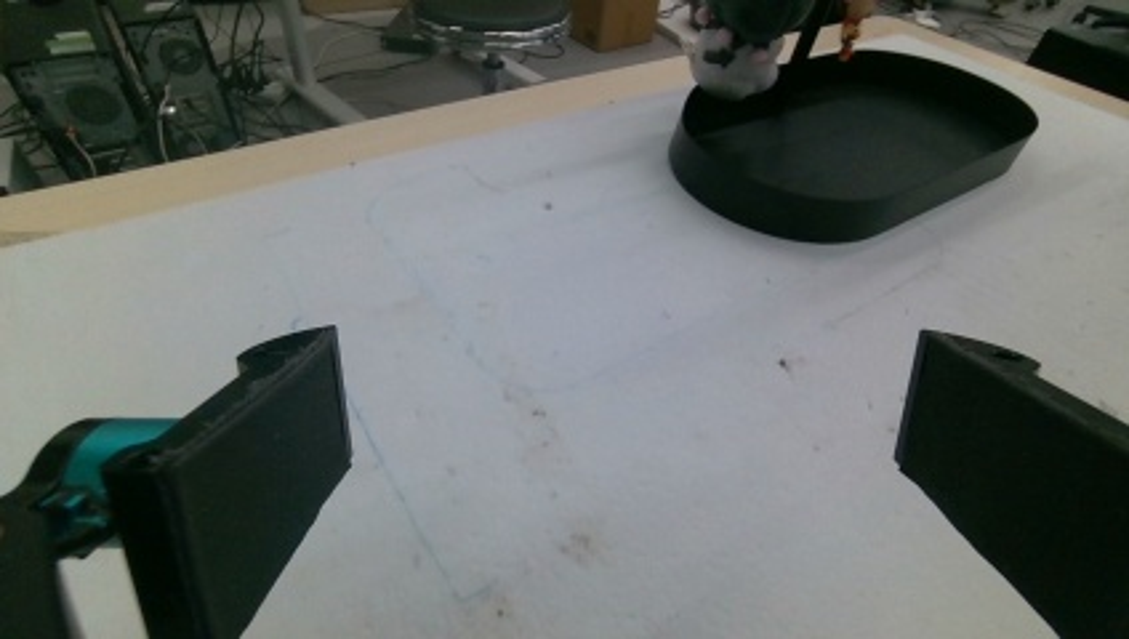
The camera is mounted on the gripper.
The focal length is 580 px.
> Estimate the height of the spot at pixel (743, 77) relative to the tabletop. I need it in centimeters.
It's 4.6cm up.
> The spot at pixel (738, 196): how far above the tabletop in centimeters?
It's 1.8cm up.
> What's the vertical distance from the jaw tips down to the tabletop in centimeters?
I'd estimate 10.6cm.
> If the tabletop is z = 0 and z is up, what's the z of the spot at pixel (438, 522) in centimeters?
It's 0.0cm up.
